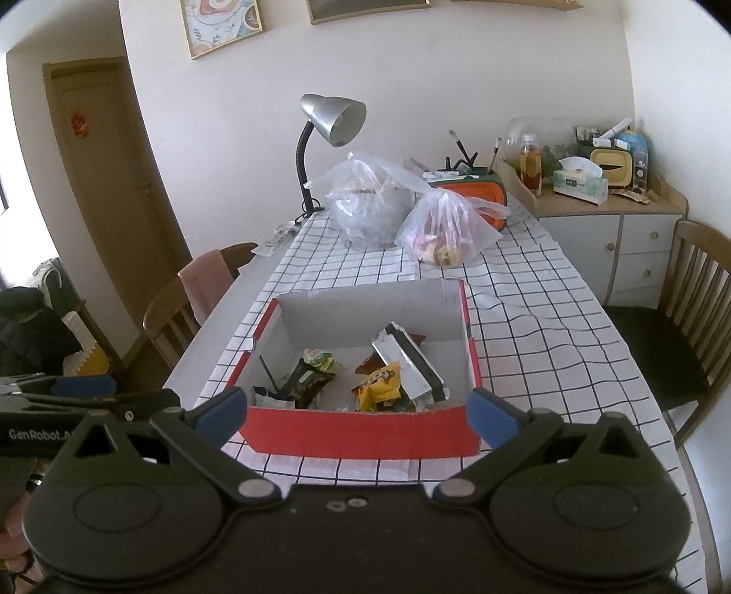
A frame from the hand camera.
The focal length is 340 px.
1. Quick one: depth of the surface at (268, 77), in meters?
0.906 meters
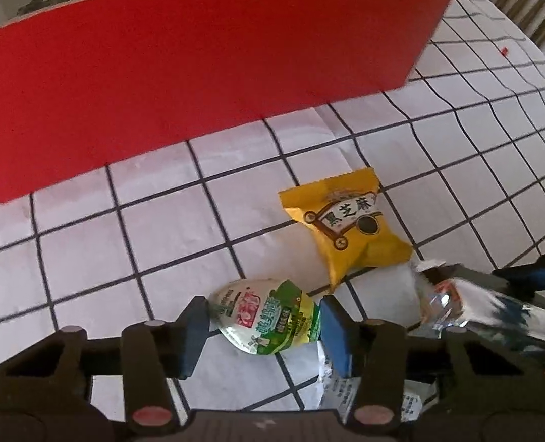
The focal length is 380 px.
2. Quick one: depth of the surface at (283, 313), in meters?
0.149 meters
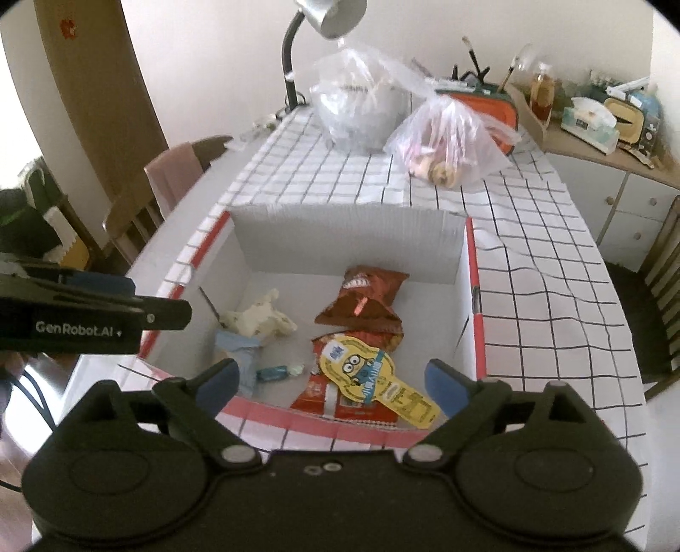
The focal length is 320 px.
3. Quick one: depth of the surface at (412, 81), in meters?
0.416 meters
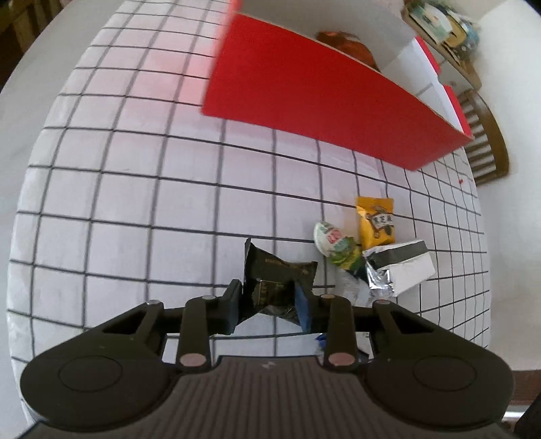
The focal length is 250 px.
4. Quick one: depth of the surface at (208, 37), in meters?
0.228 meters
